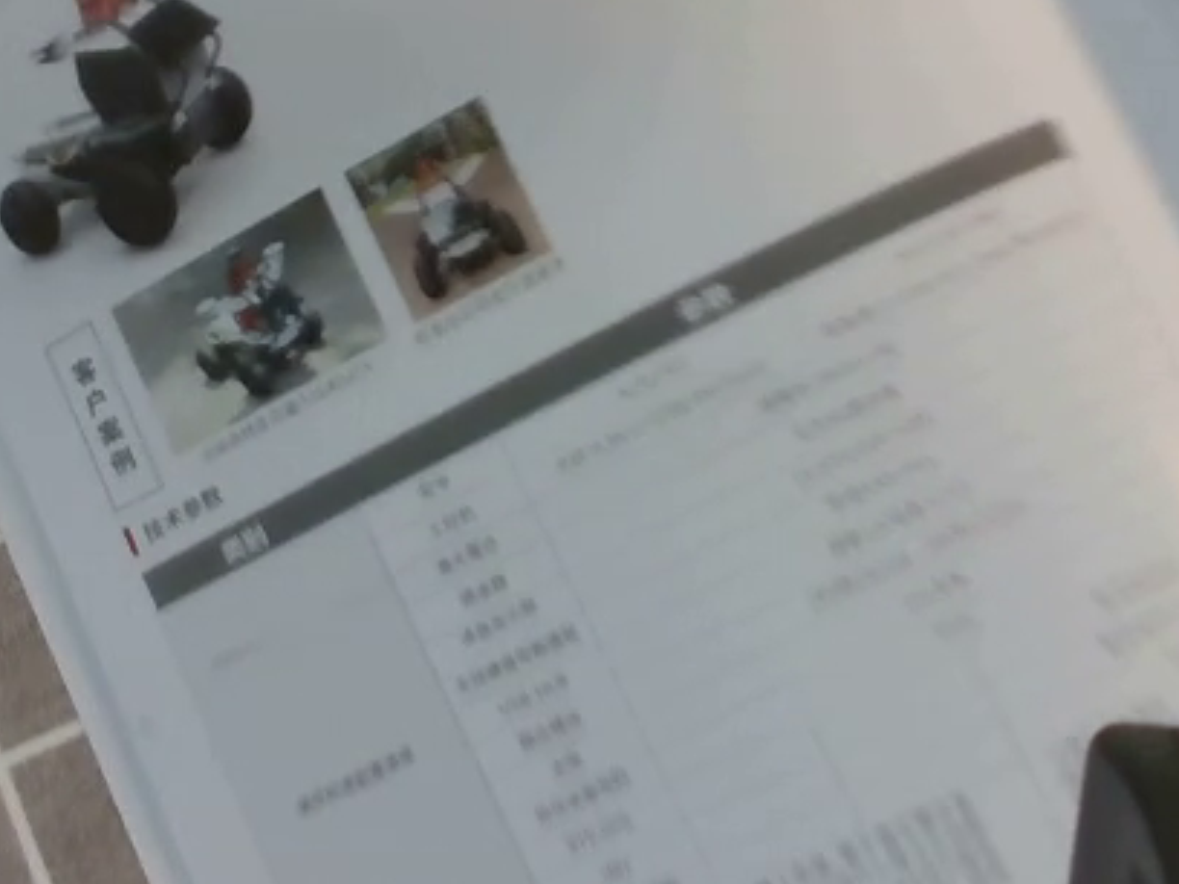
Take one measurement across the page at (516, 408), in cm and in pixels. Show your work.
Physical size: about 22.2 cm
Endpoints: (40, 611), (1128, 149)
Size in pixels = sqrt((1128 - 40)^2 + (611 - 149)^2) = 1182 px
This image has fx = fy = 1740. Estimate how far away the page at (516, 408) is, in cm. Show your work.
Depth = focal length * physical size / size in pixels = 1740 * 22.2 / 1182 = 32.7 cm
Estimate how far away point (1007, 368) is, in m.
0.31
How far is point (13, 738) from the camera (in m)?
0.34
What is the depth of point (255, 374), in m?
0.33
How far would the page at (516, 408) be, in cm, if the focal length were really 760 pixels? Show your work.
Depth = focal length * physical size / size in pixels = 760 * 22.2 / 1182 = 14.3 cm
